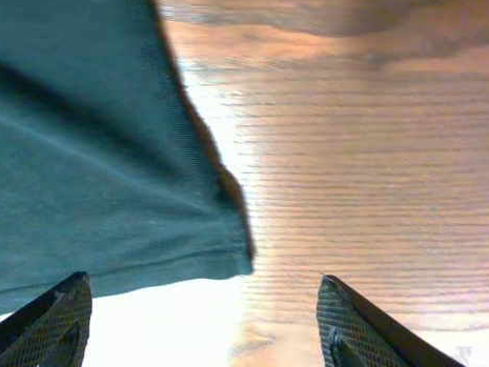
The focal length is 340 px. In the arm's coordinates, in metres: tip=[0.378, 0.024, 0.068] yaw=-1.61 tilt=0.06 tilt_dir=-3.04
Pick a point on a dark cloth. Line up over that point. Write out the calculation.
Dark cloth: pixel (45, 179)
Where the gripper would land: (204, 170)
Offset right in the picture ≈ -0.081 m
Offset up in the picture ≈ -0.007 m
Picture right, in the arm's axes = (cos(yaw), sin(yaw)) = (cos(-1.61), sin(-1.61)) = (-0.039, -0.999)
Picture up, in the arm's axes = (-sin(yaw), cos(yaw)) = (0.999, -0.039)
Move = offset right · picture right + offset up · picture up = -0.081 · (-0.039, -0.999) + (-0.007) · (0.999, -0.039) = (-0.004, 0.081) m
New position = tip + move = (0.378, 0.024) + (-0.004, 0.081) = (0.374, 0.105) m
Length of the move = √((-0.004)² + 0.081²) = 0.081 m
Lined up to begin with (within 0.02 m)? 0.081 ≥ 0.02, so no
